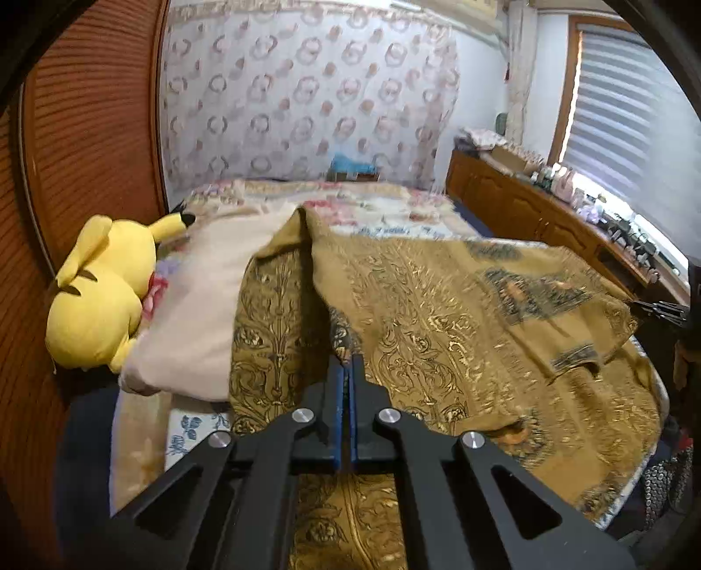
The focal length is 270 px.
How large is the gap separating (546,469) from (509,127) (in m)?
2.351

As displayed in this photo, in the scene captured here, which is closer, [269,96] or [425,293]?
[425,293]

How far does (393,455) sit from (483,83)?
264.7cm

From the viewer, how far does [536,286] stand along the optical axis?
307 mm

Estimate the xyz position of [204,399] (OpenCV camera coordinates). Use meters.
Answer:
(-0.100, 0.076, 0.159)

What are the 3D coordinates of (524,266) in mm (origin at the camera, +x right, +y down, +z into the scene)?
(268, -37, 343)

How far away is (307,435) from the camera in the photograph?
2.85 inches

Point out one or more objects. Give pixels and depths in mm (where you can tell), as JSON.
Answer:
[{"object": "cream pillow", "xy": [197, 316], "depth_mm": 188}, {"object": "yellow plush toy", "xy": [105, 294]}, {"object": "wooden headboard", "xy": [88, 154]}, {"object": "mustard-gold patterned cloth", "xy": [460, 316], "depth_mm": 256}]

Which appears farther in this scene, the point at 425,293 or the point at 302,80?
the point at 302,80

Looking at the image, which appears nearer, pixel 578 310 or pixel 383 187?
pixel 578 310

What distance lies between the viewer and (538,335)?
9.71 inches

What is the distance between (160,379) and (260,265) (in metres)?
0.137

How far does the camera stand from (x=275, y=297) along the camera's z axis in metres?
0.223

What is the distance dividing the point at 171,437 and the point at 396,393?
0.169 metres

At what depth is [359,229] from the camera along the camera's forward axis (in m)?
1.021

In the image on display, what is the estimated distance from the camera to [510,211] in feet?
4.939

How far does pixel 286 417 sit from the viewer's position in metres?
0.076

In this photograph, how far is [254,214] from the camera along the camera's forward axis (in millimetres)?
301
